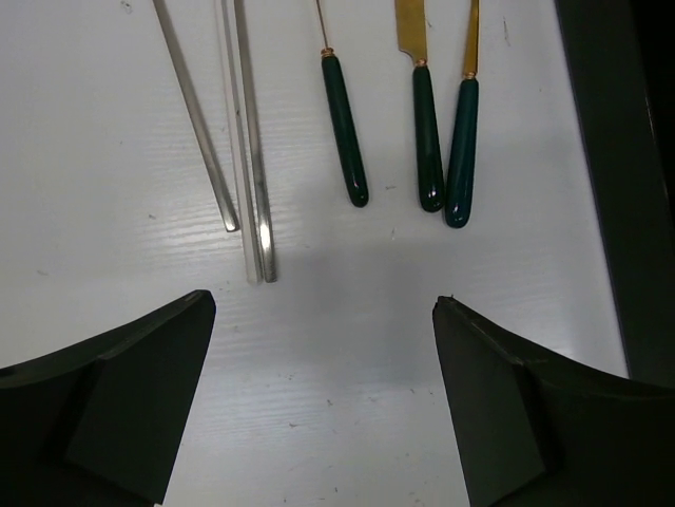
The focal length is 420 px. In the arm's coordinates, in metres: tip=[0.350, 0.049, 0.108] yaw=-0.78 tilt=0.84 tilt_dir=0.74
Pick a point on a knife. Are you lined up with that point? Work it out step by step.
Knife: pixel (411, 20)
Going straight down, the gripper lands at: (318, 279)
Offset right in the picture ≈ 0.052 m
Offset up in the picture ≈ 0.148 m
Picture right, in the arm's axes = (cos(yaw), sin(yaw)) = (cos(-0.78), sin(-0.78)) = (0.711, -0.703)
Picture up, in the arm's axes = (-sin(yaw), cos(yaw)) = (0.703, 0.711)
Move = offset right · picture right + offset up · picture up = 0.052 · (0.711, -0.703) + 0.148 · (0.703, 0.711) = (0.141, 0.069) m
Target = tip + move = (0.350, 0.049) + (0.141, 0.069) = (0.491, 0.118) m
Distance to move = √(0.141² + 0.069²) = 0.157 m
Lined up (within 0.02 m)? 0.157 ≥ 0.02, so no
